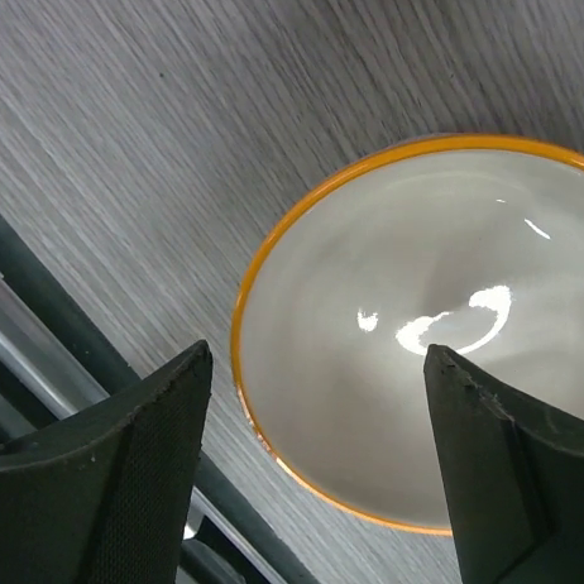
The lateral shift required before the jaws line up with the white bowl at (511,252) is 6 cm right.
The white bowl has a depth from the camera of 15 cm.
